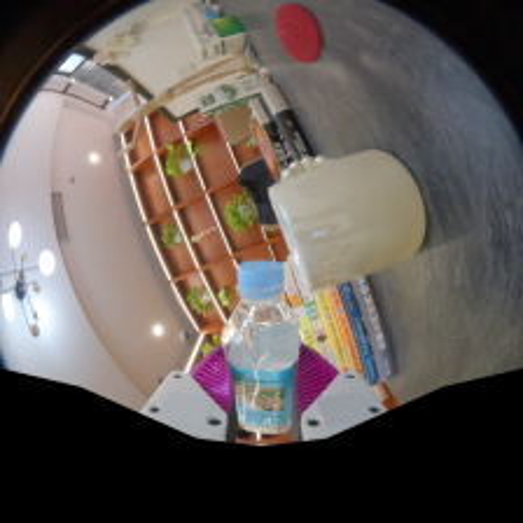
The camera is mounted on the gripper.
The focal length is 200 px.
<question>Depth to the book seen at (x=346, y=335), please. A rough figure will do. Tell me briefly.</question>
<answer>Approximately 25 centimeters.</answer>
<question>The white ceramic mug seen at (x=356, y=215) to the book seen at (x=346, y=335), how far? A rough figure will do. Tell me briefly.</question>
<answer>Approximately 21 centimeters.</answer>
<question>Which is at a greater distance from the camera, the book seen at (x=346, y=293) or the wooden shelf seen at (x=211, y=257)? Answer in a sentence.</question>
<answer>It's the wooden shelf.</answer>
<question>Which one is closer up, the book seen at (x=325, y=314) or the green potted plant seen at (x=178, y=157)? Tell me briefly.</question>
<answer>Should be the book.</answer>
